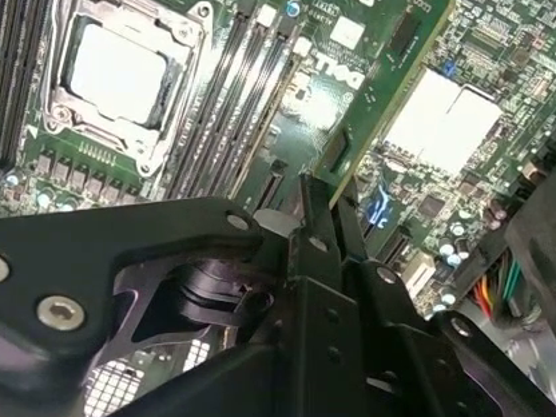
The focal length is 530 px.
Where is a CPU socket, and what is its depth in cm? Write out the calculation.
Location: (119, 78)
Edges: (51, 27), (191, 96)
Span in the image = √((191 - 51)² + (96 - 27)²) = 156 px
Actual span ≈ 7.7 cm
Depth = focal length · actual span / span in the image = 530 · 7.7 / 156 = 26.2 cm
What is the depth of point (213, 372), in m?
0.079
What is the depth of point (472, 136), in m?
0.265
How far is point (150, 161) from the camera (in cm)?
29.9
